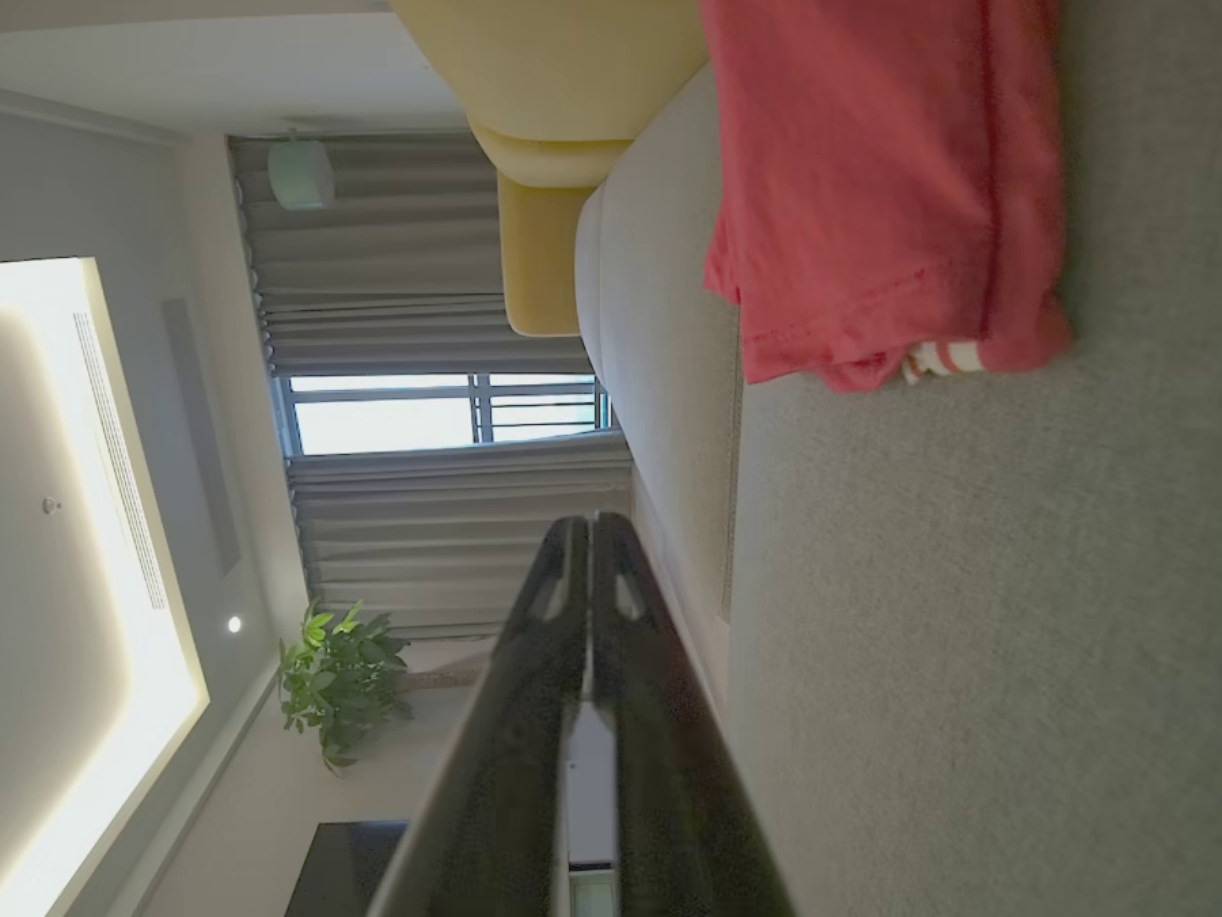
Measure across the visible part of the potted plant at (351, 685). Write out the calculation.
Real size: about 60.2 cm
Edges: (279, 691), (398, 682)
Size in pixels = sqrt((398 - 279)^2 + (691 - 682)^2) = 119 px
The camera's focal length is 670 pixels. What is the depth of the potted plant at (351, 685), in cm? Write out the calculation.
Depth = focal length * real size / size in pixels = 670 * 60.2 / 119 = 338.9 cm
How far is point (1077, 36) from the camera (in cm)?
13.5
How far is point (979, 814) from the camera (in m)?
0.175
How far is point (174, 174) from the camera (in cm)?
323.3
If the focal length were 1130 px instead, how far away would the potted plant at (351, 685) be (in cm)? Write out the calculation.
Depth = focal length * real size / size in pixels = 1130 * 60.2 / 119 = 571.6 cm
